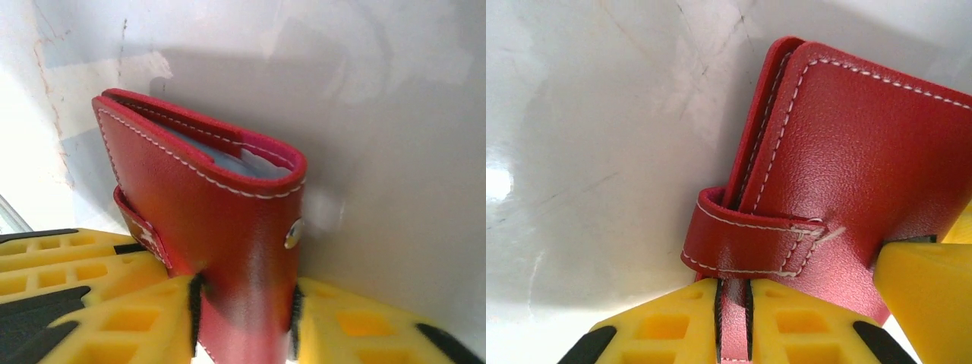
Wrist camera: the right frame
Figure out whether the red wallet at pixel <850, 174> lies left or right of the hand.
Right.
